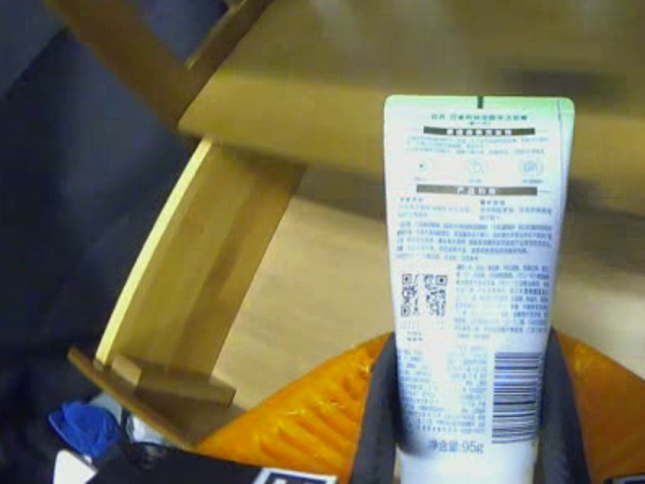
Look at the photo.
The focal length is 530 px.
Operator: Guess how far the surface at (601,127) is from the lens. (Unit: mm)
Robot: 201 millimeters
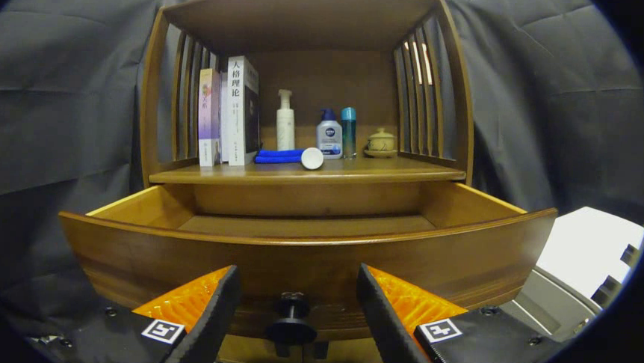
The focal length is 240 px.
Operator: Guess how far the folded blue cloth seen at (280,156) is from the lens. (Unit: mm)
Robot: 525 millimeters
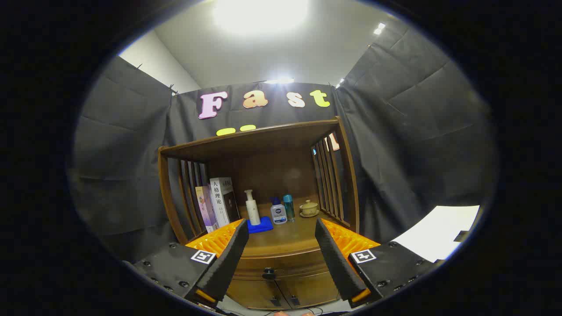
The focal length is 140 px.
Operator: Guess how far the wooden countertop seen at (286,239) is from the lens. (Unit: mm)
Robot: 415 millimeters
